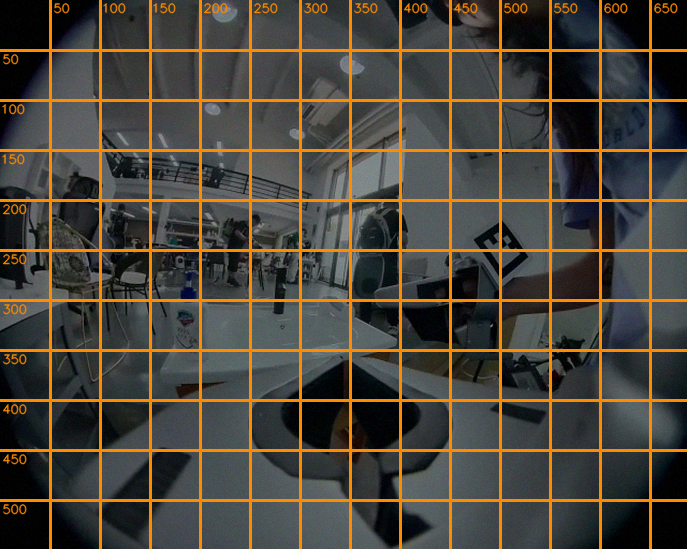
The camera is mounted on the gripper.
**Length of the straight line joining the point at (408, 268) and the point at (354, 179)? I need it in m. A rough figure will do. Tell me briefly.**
The distance is about 3.7 meters.

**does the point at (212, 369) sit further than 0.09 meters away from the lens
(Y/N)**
Y.

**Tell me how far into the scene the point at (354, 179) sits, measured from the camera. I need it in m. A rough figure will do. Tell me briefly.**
4.5 meters.

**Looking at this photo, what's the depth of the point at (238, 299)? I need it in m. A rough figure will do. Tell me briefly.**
The point at (238, 299) sits about 2.2 meters away.

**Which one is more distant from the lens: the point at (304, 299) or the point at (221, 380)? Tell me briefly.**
I think the point at (304, 299).

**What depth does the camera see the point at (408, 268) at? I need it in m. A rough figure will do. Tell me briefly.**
I'd estimate 2.3 meters.

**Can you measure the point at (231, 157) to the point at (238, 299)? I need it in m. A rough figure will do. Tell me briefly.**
5.3 meters

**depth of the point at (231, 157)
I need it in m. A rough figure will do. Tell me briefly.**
About 4.1 meters from the camera.

